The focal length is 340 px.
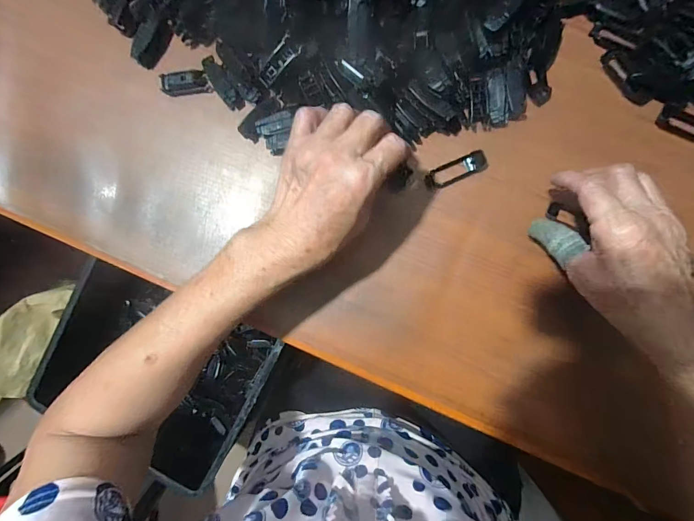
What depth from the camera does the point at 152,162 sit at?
1.181 ft

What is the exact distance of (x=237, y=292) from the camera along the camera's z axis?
238 millimetres

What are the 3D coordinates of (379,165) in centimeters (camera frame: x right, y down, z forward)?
(2.2, -6.3, 22.7)

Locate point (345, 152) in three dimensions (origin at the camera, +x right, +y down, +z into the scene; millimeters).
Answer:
(-1, -72, 228)

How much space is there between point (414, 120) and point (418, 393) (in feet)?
0.87

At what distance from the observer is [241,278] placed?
23.8 cm

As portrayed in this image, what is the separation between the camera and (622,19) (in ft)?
1.03

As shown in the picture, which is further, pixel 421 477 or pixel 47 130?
pixel 47 130

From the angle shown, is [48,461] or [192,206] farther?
[192,206]

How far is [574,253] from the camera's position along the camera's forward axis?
262mm

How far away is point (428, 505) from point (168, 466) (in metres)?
0.75

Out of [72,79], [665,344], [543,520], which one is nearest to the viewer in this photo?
[665,344]

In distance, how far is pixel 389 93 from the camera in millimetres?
302

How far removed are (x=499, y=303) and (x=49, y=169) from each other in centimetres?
49.2

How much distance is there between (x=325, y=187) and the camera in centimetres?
22.7

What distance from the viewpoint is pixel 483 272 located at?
1.112 feet

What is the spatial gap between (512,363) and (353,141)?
269mm

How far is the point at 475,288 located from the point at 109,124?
41.8 centimetres

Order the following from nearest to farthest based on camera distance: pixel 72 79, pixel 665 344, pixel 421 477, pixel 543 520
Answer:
pixel 665 344 → pixel 421 477 → pixel 72 79 → pixel 543 520

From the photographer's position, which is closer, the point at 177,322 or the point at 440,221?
the point at 177,322

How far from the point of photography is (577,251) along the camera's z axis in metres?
0.26

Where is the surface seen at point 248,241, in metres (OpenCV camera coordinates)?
(-0.070, -0.014, 0.240)

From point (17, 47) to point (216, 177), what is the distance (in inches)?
10.51
